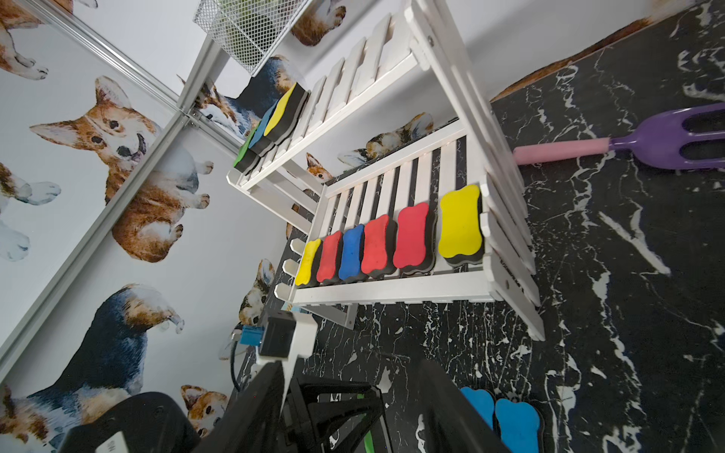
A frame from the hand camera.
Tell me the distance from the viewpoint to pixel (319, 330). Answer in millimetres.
534 mm
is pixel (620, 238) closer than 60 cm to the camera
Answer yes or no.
yes
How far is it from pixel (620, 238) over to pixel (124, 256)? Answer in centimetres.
87.5 cm
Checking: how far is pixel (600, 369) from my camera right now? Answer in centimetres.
23.7 cm
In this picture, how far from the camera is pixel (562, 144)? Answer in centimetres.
33.4 cm
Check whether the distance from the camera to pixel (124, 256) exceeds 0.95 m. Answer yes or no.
no
